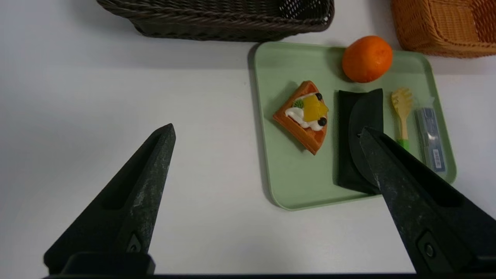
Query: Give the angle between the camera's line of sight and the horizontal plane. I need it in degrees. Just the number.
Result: 69
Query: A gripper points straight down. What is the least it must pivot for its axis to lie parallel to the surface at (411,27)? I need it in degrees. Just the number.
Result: 18
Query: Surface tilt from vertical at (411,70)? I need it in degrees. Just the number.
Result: 89
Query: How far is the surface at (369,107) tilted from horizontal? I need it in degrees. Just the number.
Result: 9
